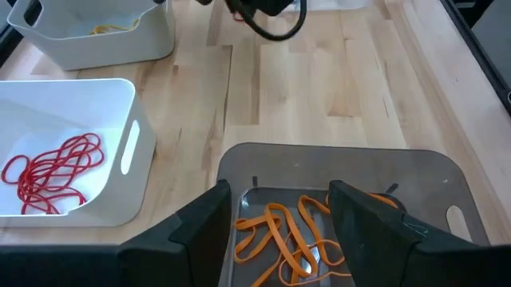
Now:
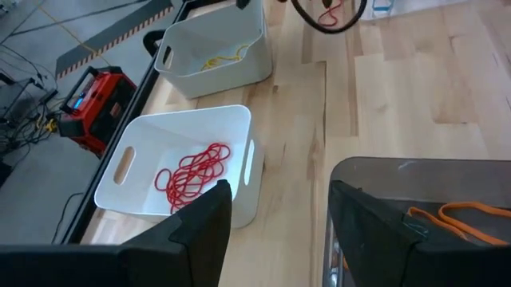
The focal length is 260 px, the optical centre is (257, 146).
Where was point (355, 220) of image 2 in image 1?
on the gripper
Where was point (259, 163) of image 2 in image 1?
[149, 149]
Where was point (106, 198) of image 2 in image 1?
out of view
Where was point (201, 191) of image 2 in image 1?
[71, 185]
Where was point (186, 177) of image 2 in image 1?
[50, 167]
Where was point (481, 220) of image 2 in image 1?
hidden
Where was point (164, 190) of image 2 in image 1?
[16, 183]
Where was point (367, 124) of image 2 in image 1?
[268, 113]
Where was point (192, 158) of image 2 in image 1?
[63, 142]
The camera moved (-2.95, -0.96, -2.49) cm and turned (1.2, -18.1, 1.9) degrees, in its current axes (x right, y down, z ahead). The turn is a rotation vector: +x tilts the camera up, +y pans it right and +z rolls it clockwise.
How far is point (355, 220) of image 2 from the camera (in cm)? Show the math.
Match in image 1: it moves with the camera, so can't triangulate
Depth ≈ 8.2 cm
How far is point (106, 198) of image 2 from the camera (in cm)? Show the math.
Match in image 1: out of view, so can't triangulate
Depth ≈ 32.4 cm
